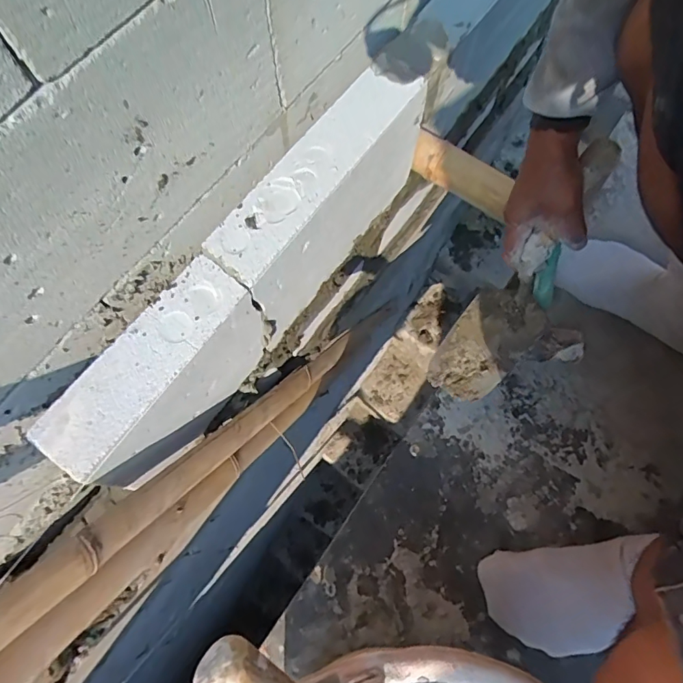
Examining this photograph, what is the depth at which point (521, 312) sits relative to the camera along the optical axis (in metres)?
0.510

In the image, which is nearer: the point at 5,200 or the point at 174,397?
the point at 5,200

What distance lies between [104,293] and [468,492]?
1.477 ft

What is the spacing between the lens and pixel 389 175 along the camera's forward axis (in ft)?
2.197

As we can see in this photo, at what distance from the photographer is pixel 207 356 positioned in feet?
1.624

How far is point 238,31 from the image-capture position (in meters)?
0.439

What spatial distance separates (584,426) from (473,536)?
182 mm

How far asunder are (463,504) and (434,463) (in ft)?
0.170

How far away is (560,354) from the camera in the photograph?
0.524 meters

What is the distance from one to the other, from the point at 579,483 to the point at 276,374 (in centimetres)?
43.8

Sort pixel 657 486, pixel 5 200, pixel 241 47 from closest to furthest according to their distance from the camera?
pixel 5 200 < pixel 241 47 < pixel 657 486

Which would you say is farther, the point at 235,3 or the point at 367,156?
the point at 367,156

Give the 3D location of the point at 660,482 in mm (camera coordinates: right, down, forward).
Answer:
(356, 157, 520)

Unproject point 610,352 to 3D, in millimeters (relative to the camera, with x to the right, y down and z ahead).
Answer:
(326, 14, 563)

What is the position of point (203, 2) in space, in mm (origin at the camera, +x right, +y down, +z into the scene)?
(-115, -283, 388)

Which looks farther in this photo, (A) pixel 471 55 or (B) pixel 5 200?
(A) pixel 471 55

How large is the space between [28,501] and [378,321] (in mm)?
811

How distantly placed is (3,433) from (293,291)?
13.87 inches

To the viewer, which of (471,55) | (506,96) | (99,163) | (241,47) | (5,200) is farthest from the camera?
(506,96)

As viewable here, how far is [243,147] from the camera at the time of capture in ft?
1.801

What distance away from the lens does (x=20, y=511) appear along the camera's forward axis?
0.596m

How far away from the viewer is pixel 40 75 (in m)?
0.322

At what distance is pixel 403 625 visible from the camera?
0.472 metres
